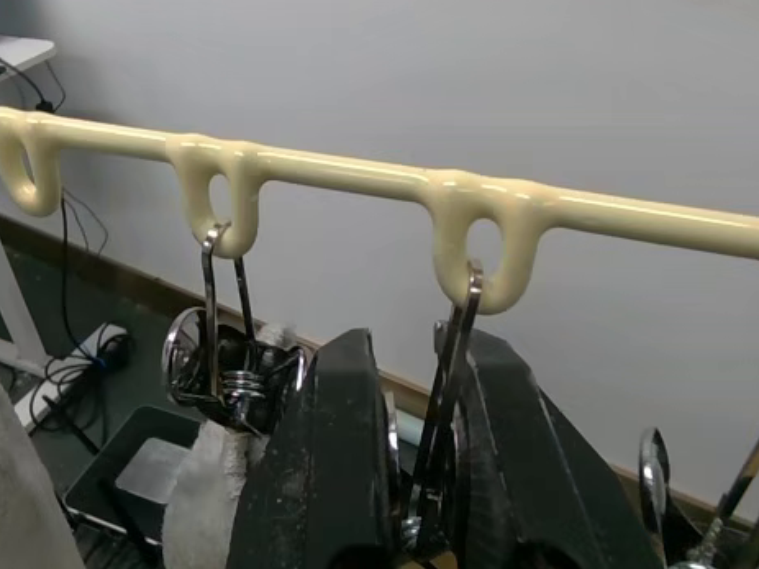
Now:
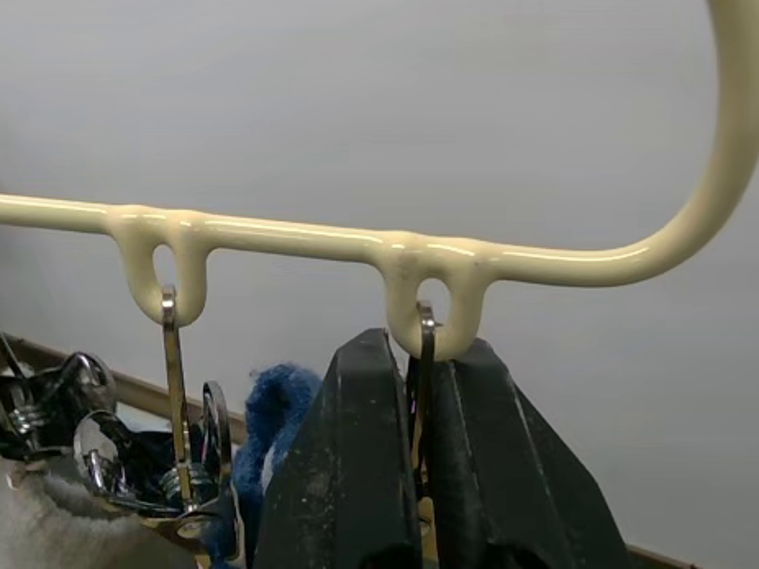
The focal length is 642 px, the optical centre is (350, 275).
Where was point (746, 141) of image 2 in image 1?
moved
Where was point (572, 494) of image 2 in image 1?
on the gripper
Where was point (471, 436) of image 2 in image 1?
on the gripper
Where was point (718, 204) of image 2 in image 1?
moved
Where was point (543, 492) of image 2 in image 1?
on the gripper
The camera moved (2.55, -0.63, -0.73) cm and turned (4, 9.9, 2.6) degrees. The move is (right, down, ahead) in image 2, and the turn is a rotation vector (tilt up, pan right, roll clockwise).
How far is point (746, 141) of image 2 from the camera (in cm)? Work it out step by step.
In image 1: it moved, so can't triangulate
Estimated depth ≈ 6.8 cm
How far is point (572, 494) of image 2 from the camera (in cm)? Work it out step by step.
In image 1: it moves with the camera, so can't triangulate
Estimated depth ≈ 6.6 cm
